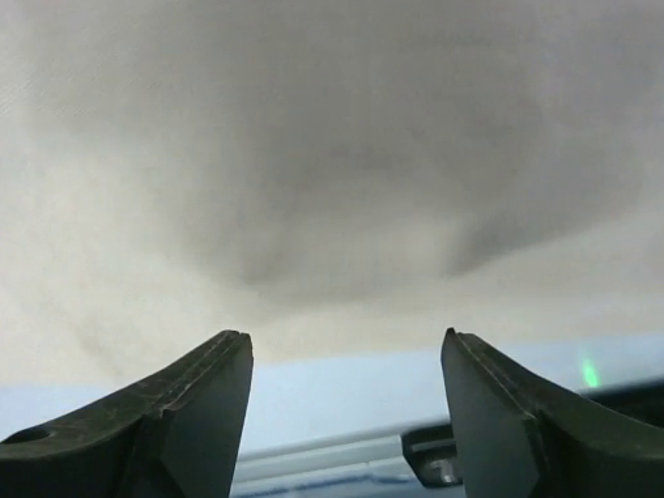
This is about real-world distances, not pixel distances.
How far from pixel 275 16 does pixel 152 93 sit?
31 millimetres

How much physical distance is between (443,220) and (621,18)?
0.061 m

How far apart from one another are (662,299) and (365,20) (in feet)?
0.462

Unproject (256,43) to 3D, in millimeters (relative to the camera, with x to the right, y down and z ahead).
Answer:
(-15, -40, 103)

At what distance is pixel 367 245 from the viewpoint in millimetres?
147

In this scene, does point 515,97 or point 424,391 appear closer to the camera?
point 515,97

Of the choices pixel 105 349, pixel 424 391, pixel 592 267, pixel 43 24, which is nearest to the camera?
pixel 43 24

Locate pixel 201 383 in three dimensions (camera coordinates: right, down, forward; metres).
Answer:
(-0.026, 0.027, 0.104)

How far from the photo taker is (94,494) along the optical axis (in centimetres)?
6.2

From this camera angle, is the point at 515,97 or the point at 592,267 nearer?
the point at 515,97

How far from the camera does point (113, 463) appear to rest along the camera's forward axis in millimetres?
67

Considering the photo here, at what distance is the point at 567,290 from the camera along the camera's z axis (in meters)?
0.165

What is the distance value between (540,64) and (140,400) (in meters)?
0.103

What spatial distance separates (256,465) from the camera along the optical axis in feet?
0.888

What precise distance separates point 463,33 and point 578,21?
0.074ft

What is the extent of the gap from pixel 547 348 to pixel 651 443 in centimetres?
13.3

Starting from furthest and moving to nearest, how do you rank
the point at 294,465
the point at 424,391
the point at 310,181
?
the point at 294,465
the point at 424,391
the point at 310,181

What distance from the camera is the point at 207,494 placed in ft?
0.355

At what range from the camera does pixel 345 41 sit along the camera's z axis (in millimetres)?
103

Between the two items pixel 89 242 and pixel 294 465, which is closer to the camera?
pixel 89 242

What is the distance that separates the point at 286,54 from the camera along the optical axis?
0.105 metres

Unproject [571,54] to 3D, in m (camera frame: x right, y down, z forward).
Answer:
(0.050, -0.040, 0.106)

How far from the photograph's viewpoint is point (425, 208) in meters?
0.137
